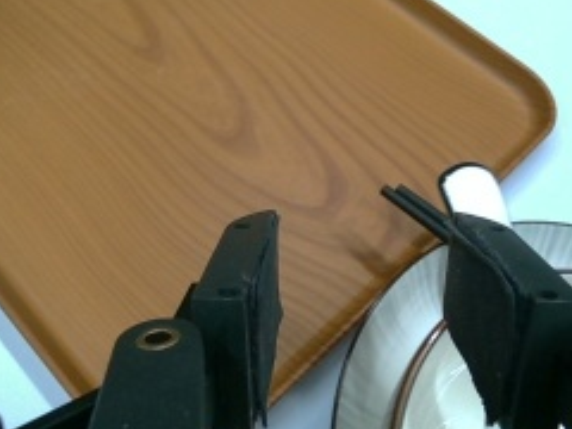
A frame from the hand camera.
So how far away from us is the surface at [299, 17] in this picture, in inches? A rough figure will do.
12 inches
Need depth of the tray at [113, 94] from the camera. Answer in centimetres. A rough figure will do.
25 centimetres
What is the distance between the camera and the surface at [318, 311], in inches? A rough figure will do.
8 inches
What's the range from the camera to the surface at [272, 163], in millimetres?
239 millimetres
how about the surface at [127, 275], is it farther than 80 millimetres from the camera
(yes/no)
yes
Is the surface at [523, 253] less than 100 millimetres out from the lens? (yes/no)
yes
